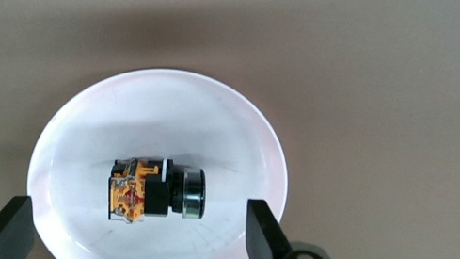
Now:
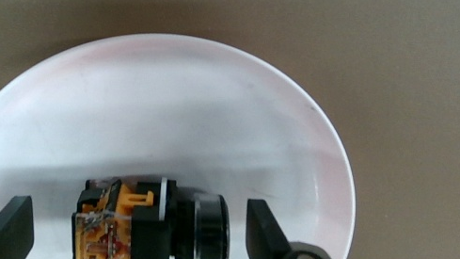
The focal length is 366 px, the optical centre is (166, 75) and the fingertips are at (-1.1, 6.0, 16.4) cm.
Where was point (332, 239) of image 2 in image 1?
[276, 199]
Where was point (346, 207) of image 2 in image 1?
[282, 177]
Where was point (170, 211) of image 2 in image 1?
[169, 176]
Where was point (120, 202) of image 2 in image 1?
[138, 172]
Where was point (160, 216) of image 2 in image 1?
[162, 179]
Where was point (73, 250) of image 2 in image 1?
[109, 201]
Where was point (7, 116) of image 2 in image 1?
[66, 119]
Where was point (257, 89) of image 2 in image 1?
[224, 100]
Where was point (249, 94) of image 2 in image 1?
[219, 104]
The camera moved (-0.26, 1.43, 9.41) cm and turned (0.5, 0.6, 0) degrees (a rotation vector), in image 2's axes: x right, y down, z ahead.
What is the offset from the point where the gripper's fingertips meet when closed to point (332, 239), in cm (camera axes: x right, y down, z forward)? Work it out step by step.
Match in image 1: (276, 199)
Lens distortion: small
Corrected for the turn = (276, 199) rotated by (-0.5, -0.6, 0) degrees = (272, 202)
Shift in x = 272 − 332 = -60 px
Pixels from centre = 272 − 166 = 106 px
Depth = (focal length × move right − pixels from centre × move ahead) ÷ shift = (366 × (-0.26) − 106 × 9.41) ÷ (-60) = (-95.16 − 997.46) ÷ (-60) = -1092.62 ÷ (-60) = 18.2 cm
Right of the camera ≈ 8.3 cm
Down from the camera ≈ 8.3 cm
Offset = (right, down, depth) − fingertips = (8.3, 8.3, 18.2) − (-1.1, 6.0, 16.4) = (9.4, 2.3, 1.8) cm
Would the fingertips close on that exact spot? no
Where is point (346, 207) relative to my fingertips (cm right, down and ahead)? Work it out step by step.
Match in image 1: (282, 177)
Lens distortion: small
Corrected for the turn = (282, 177) rotated by (-0.5, -0.6, 0) degrees = (278, 180)
Shift in x = 278 − 346 = -68 px
Pixels from centre = 278 − 166 = 112 px
Depth = (focal length × move right − pixels from centre × move ahead) ÷ shift = (366 × (-0.26) − 112 × 9.41) ÷ (-68) = (-95.16 − 1053.92) ÷ (-68) = -1149.08 ÷ (-68) = 16.9 cm
Right of the camera = (x − centre x) × depth ÷ focal length = (346 − 166) × 16.9 ÷ 366 = 8.3 cm
Down from the camera = (y − centre y) × depth ÷ focal length = (207 − 75) × 16.9 ÷ 366 = 6.1 cm
Offset = (right, down, depth) − fingertips = (8.3, 6.1, 16.9) − (-1.1, 6.0, 16.4) = (9.4, 0.1, 0.5) cm
Would the fingertips close on that exact spot? no
